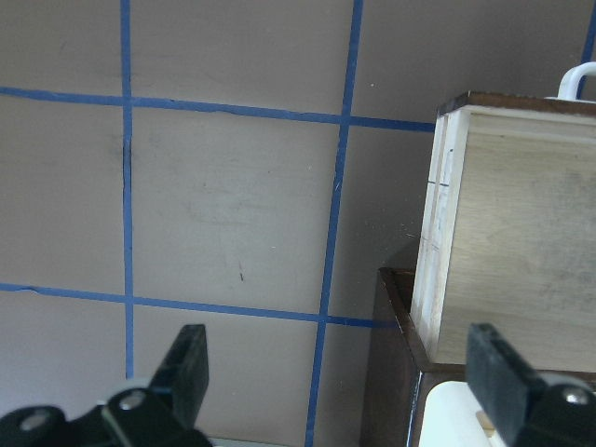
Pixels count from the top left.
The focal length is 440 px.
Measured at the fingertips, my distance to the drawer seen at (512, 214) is 272 mm.
